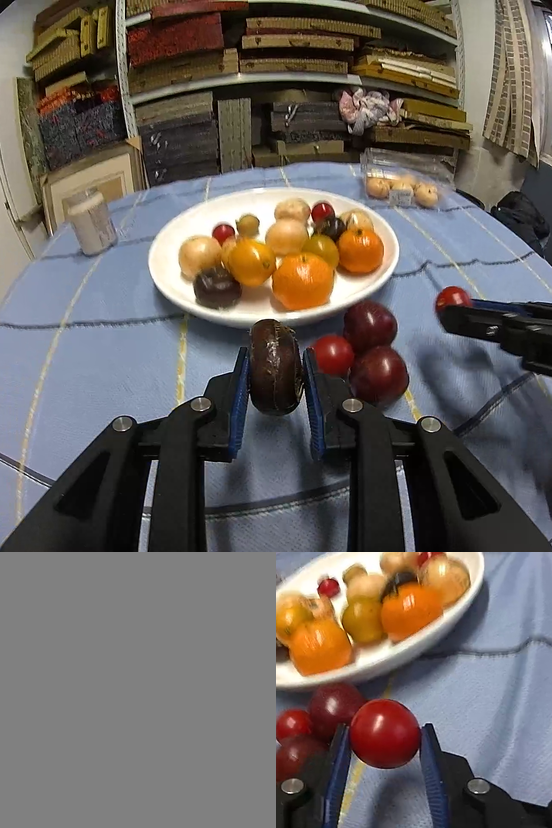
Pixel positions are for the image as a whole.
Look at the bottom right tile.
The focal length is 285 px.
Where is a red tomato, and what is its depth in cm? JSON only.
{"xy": [385, 740], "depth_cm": 11.2}
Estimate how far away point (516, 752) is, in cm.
13.8
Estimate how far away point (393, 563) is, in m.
0.281
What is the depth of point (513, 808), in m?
0.063
